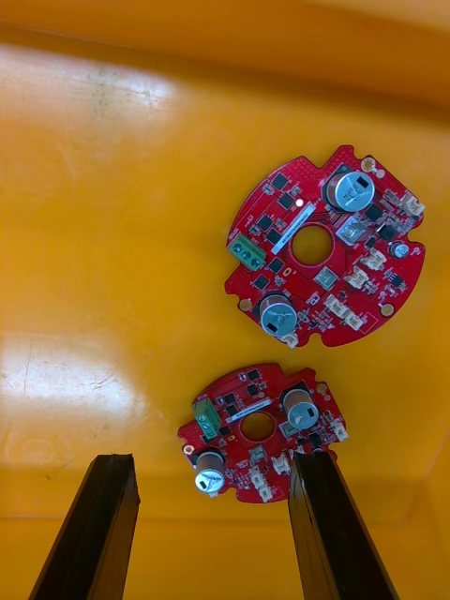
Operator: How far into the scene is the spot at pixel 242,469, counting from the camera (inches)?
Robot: 8.5 in
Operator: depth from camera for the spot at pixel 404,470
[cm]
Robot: 24.6 cm
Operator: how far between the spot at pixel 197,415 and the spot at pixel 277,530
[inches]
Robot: 5.0 in
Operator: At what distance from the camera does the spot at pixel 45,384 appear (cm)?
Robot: 19.8 cm
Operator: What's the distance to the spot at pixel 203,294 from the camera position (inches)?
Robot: 7.3 in
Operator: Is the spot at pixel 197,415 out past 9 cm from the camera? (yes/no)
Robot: Yes
